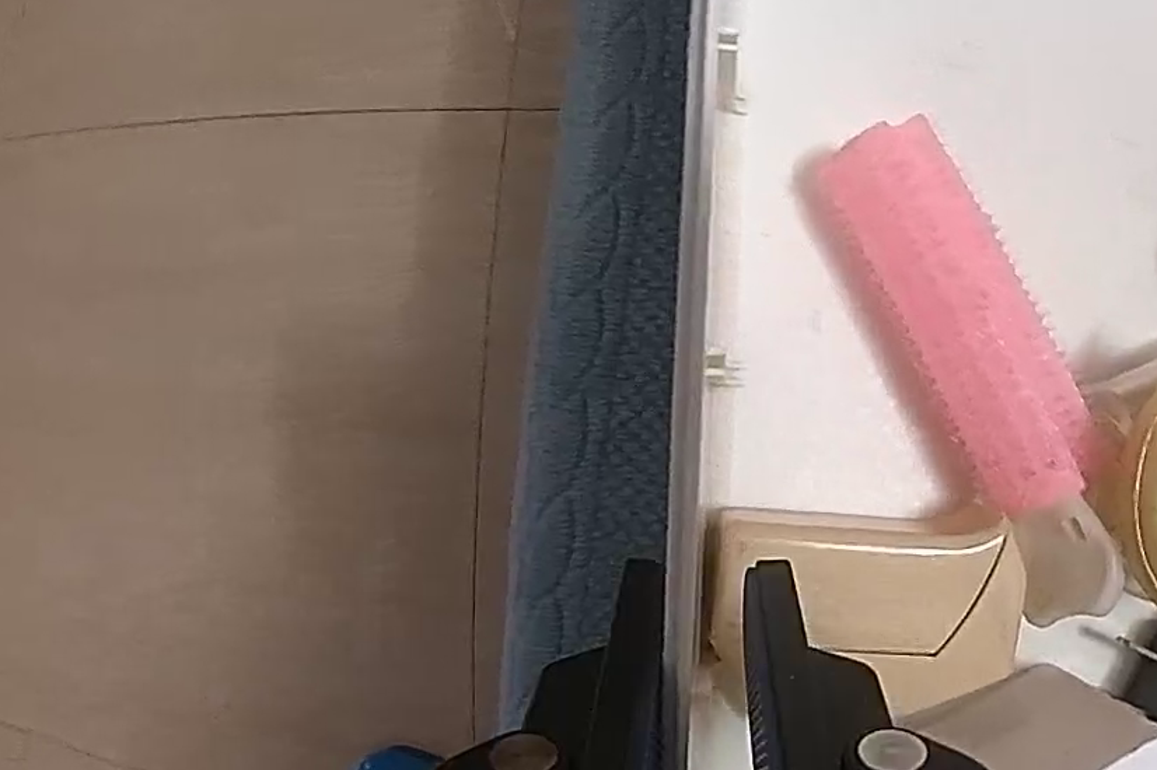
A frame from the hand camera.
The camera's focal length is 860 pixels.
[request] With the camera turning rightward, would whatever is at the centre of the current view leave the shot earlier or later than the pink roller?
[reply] earlier
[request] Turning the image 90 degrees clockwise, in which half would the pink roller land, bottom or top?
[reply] bottom
